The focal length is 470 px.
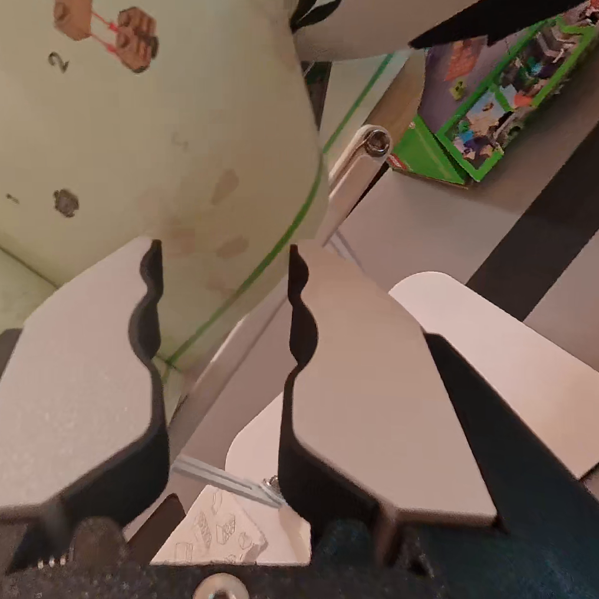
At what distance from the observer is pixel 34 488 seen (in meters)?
0.060

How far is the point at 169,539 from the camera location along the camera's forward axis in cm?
36.7

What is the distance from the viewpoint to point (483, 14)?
0.143m

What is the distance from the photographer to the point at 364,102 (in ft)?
0.685

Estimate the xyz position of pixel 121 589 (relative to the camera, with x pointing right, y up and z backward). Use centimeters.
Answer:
(-1.9, -3.0, -4.9)

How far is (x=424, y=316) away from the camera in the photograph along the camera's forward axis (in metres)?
0.352

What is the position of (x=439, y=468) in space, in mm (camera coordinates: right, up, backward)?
(19, -24, -73)

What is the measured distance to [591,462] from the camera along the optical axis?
25.7 centimetres

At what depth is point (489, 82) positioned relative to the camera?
1.193ft

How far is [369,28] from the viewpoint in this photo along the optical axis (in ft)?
0.514

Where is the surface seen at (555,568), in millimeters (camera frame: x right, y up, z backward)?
(29, -32, -64)

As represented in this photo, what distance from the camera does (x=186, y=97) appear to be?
0.438ft
